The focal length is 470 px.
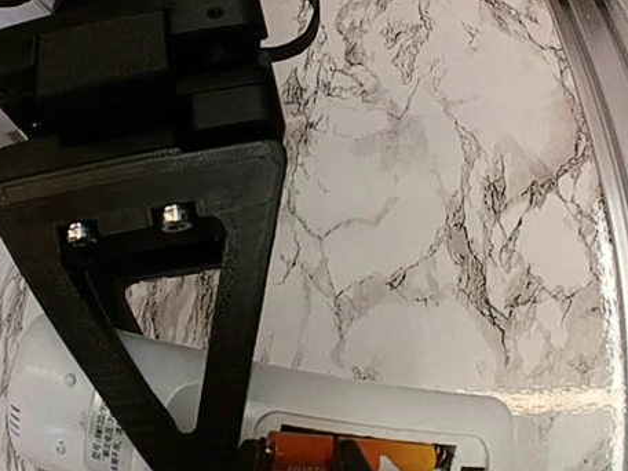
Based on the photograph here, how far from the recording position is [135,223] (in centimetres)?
9.0

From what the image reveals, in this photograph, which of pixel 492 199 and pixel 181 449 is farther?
pixel 492 199

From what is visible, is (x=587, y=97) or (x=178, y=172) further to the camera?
(x=587, y=97)

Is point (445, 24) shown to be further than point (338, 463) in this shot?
Yes

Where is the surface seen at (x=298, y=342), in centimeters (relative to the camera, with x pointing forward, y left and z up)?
(27.7, 0.9, -6.5)

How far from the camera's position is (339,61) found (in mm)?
354

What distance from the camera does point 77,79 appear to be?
74 mm

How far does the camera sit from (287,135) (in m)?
0.34

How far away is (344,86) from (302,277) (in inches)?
5.95

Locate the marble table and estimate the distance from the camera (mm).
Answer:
(423, 153), 294 mm

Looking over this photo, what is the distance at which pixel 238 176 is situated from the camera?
0.09 metres

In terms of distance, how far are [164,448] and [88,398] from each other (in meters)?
0.02

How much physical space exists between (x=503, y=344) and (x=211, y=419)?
18.5 cm

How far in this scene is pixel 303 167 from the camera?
1.068ft

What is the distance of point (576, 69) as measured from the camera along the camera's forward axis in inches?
10.71

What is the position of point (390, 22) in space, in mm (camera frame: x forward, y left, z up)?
(351, -64, 173)

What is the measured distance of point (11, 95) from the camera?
7.9cm

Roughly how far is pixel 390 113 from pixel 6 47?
273 millimetres

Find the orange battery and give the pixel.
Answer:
(376, 452)

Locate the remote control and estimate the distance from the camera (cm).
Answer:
[398, 408], 10.6 cm
